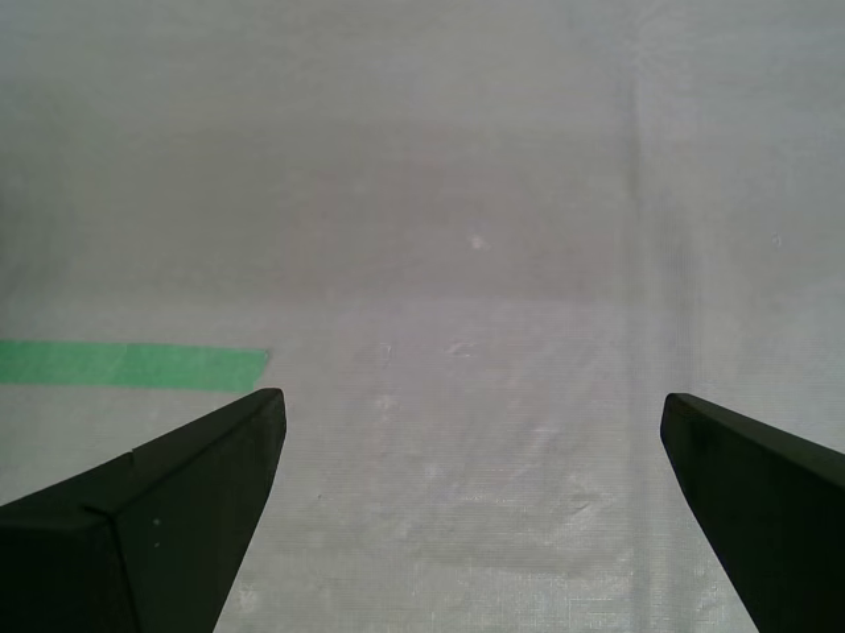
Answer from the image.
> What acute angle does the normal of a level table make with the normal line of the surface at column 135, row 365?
0°
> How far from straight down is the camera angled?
8°
